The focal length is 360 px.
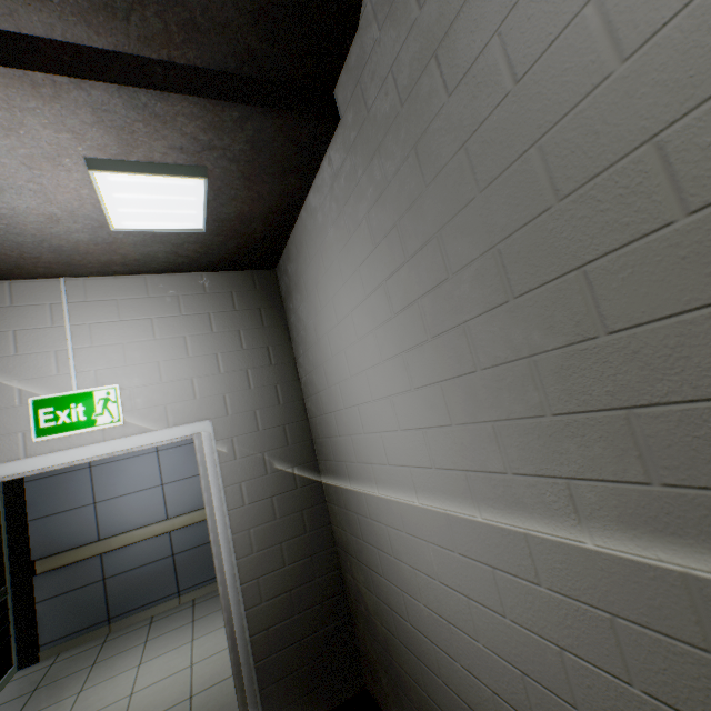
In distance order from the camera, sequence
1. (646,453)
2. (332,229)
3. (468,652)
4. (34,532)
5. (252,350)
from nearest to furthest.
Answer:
1. (646,453)
2. (468,652)
3. (332,229)
4. (252,350)
5. (34,532)

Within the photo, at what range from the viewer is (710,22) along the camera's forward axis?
1.93 feet

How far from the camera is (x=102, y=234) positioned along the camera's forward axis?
84.0 inches

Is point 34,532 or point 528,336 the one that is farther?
point 34,532

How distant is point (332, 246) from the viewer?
6.63ft

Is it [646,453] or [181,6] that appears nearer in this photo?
[646,453]

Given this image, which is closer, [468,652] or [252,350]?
[468,652]

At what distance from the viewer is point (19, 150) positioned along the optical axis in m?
1.48

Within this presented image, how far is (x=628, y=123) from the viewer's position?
71 cm

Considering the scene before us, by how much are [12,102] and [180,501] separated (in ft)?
16.8

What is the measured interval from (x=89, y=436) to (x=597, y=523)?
2.76 meters

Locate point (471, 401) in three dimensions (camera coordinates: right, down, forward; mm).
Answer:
(396, 157, 1214)

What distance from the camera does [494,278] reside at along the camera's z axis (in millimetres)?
1051

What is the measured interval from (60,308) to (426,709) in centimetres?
327

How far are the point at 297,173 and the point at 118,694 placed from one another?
15.4 ft

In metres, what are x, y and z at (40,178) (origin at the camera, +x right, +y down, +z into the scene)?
(-1.45, -0.82, 1.64)

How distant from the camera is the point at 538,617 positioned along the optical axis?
1.09m

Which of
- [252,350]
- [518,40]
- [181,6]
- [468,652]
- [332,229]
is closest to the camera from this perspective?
[518,40]

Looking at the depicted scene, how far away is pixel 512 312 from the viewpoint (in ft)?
3.33

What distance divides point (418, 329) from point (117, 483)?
212 inches

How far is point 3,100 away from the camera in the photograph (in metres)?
1.28

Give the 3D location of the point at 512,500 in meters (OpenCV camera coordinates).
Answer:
(0.49, 0.46, 1.12)

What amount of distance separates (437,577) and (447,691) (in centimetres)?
58
